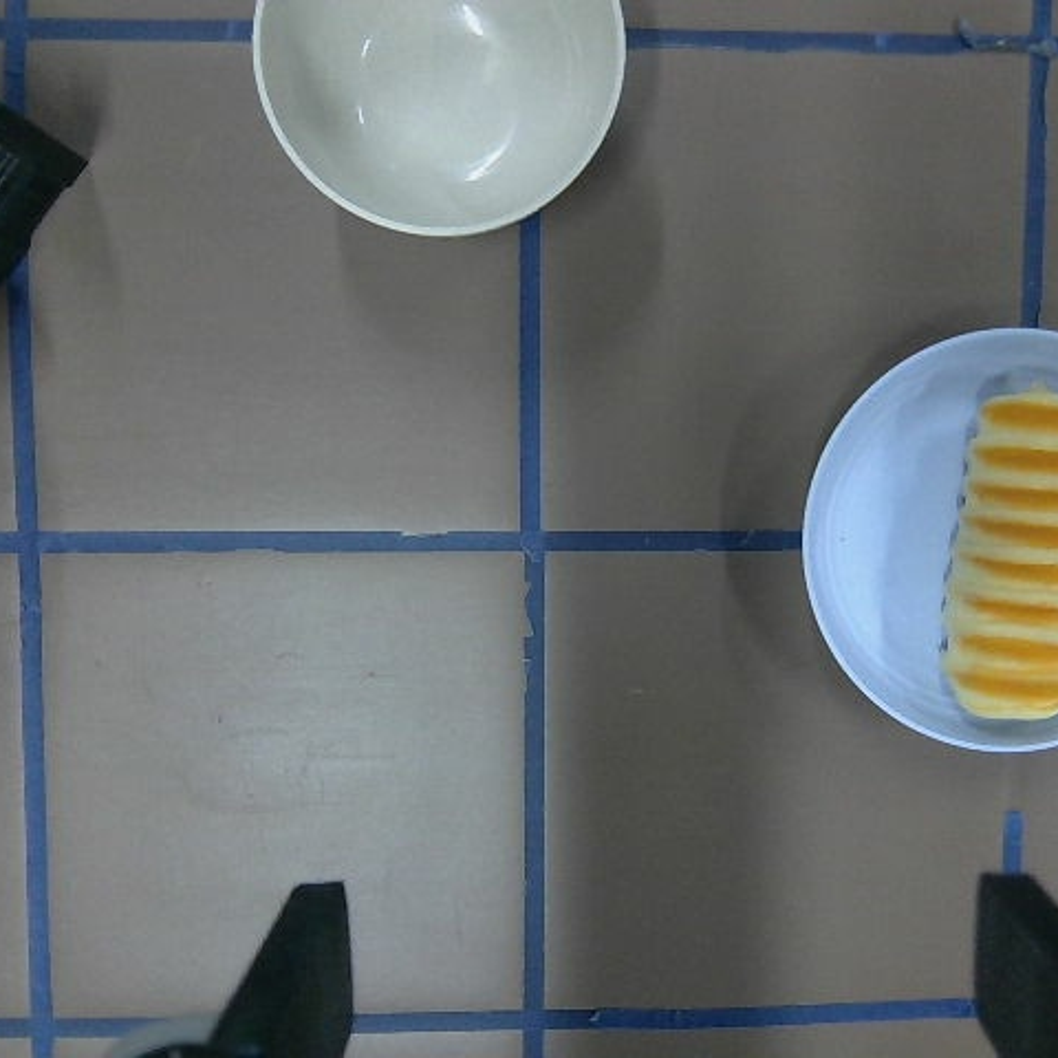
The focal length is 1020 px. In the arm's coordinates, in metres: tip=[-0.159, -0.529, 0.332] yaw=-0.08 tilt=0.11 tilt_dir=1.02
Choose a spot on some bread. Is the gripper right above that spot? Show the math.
Bread: at (1019, 600)
Going straight down, the gripper lands at: (574, 639)
Error right in the image ≈ 0.199 m
Error up in the image ≈ 0.019 m
Image right, in the arm's axes = (cos(yaw), sin(yaw)) = (cos(-0.08), sin(-0.08)) = (0.997, -0.080)
Image up, in the arm's axes = (-sin(yaw), cos(yaw)) = (0.080, 0.997)
Move = error right × image right + error up × image up = 0.199 × (0.997, -0.080) + 0.019 × (0.080, 0.997) = (0.200, 0.003) m
New position = tip + move = (-0.159, -0.529) + (0.200, 0.003) = (0.041, -0.526) m
Distance to move = √(0.200² + 0.003²) = 0.200 m
Lined up (within 0.02 m)? 0.200 ≥ 0.02, so no
